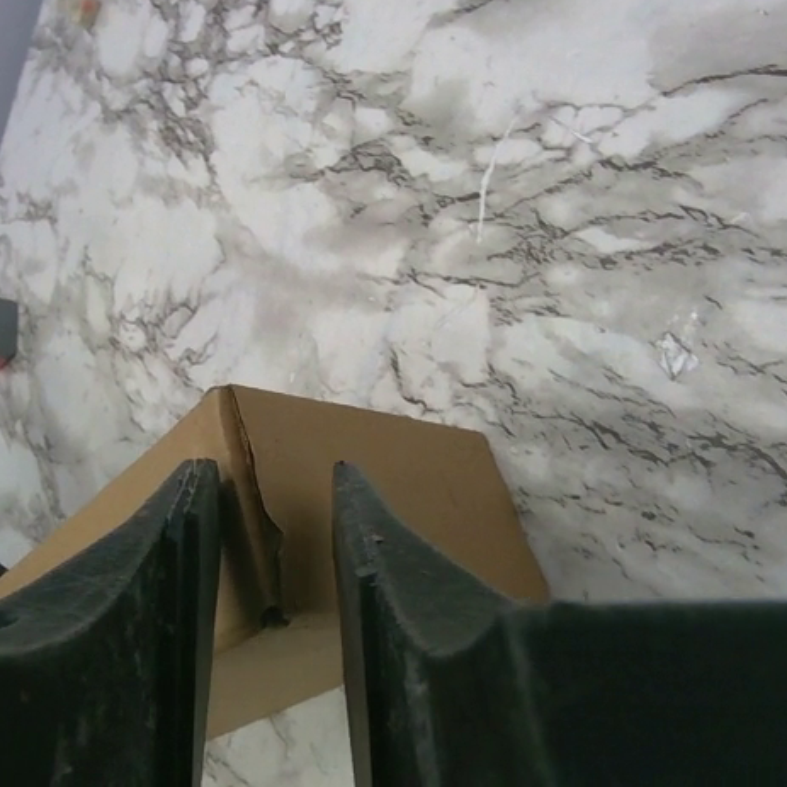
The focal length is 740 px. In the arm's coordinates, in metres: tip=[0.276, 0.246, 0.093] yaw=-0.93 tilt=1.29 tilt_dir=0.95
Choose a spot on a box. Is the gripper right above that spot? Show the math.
Box: pixel (276, 437)
Going straight down, the gripper lands at: (285, 478)
Offset right in the picture ~ -0.003 m
Offset up in the picture ~ 0.009 m
Picture right, in the arm's axes = (cos(yaw), sin(yaw)) = (cos(-0.93), sin(-0.93)) = (0.598, -0.802)
Picture up, in the arm's axes = (-sin(yaw), cos(yaw)) = (0.802, 0.598)
Move = offset right * picture right + offset up * picture up = -0.003 * (0.598, -0.802) + 0.009 * (0.802, 0.598) = (0.005, 0.008) m
New position = tip + move = (0.276, 0.246) + (0.005, 0.008) = (0.281, 0.254) m
Length of the move = sqrt(0.005**2 + 0.008**2) = 0.009 m
Lined up (within 0.02 m)? 0.009 < 0.02, so yes
